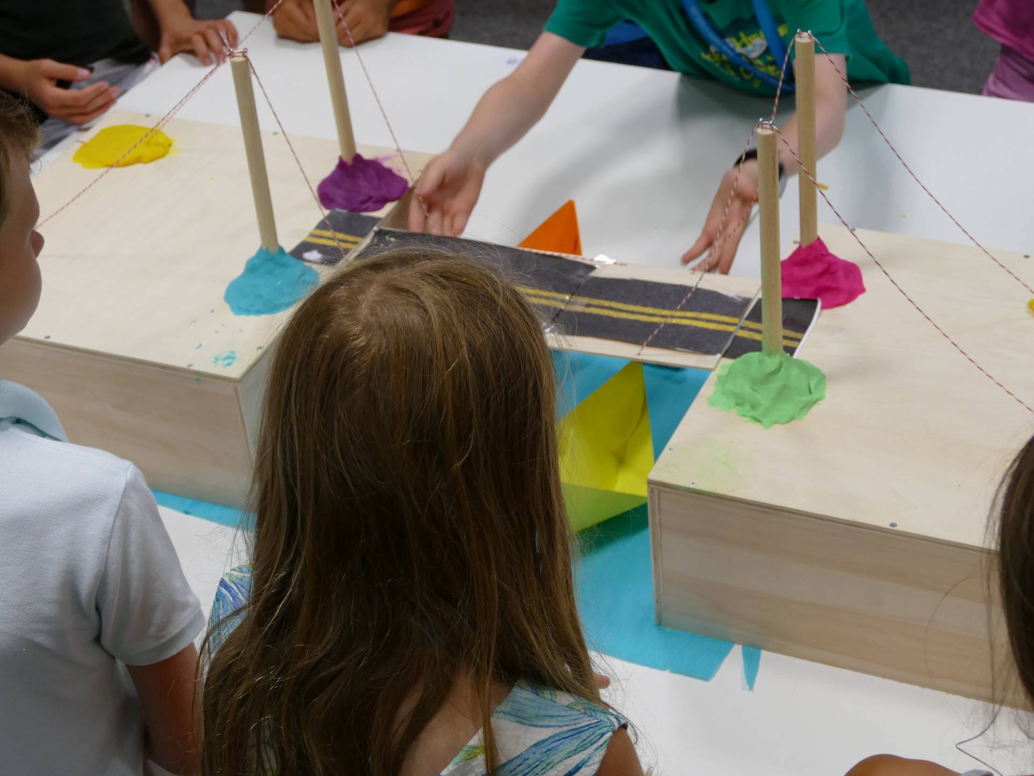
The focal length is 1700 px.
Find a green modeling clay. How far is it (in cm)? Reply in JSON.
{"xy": [768, 388], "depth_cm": 166.2}
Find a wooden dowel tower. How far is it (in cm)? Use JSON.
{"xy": [770, 241], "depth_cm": 157.4}
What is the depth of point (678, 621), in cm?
169.9
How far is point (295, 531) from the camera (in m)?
1.274
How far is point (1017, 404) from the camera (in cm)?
163.2
